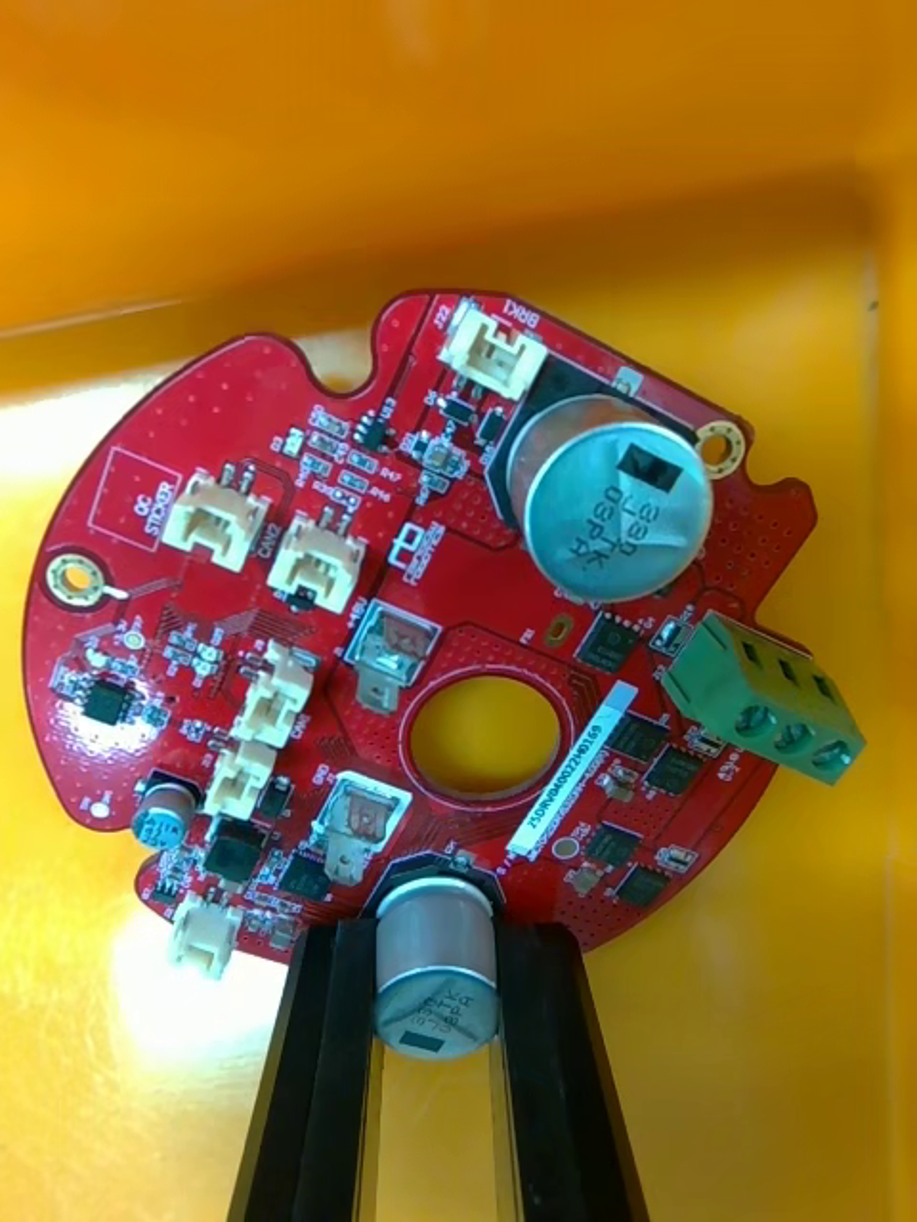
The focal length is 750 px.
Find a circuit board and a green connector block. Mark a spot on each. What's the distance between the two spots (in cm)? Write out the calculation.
Circuit board: pixel (148, 652), depth ≈ 9.0 cm
Green connector block: pixel (740, 684), depth ≈ 8.3 cm
Difference across the image ≈ 6.8 cm
Depth difference = 9.0 − 8.3 = 0.7 cm
Distance = √(difference across the image² + depth difference²) = √(6.8² + 0.7²) = 6.8 cm
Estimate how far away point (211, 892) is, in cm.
10.1
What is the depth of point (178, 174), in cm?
8.4
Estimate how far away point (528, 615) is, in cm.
9.0
